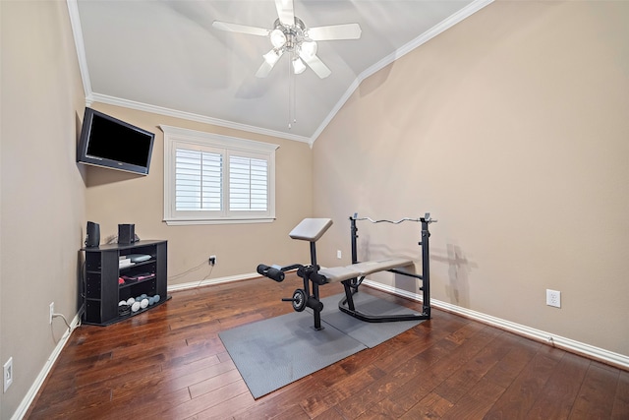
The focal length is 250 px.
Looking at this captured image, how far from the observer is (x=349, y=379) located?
151 centimetres

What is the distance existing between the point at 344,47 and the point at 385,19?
0.54 metres

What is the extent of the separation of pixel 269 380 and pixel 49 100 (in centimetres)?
224

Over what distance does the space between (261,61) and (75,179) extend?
2.26 metres

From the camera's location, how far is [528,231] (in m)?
2.03

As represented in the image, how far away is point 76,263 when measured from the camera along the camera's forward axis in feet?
7.34

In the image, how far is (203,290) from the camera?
3.19 m

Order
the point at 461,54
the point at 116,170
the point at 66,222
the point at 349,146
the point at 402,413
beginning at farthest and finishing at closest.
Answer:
the point at 349,146
the point at 116,170
the point at 461,54
the point at 66,222
the point at 402,413

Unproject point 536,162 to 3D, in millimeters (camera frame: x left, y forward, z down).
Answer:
(-1795, 1988, -382)

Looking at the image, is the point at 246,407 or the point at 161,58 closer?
the point at 246,407

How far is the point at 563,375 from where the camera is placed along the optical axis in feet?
5.03

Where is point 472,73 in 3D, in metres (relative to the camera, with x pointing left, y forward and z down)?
(-1.51, 2.35, -1.31)

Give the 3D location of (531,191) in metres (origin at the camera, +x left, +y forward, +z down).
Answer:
(-1.78, 2.01, -0.15)

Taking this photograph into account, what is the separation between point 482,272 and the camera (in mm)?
2309

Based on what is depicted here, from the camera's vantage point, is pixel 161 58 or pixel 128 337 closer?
pixel 128 337

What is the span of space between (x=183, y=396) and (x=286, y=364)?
614 millimetres

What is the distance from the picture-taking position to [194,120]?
3365 mm

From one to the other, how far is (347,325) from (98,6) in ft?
11.5

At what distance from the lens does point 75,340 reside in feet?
6.28

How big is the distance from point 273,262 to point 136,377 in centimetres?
258

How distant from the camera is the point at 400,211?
299 cm

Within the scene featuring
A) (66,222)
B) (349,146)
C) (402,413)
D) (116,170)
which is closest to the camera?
(402,413)

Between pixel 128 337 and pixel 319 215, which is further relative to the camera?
pixel 319 215
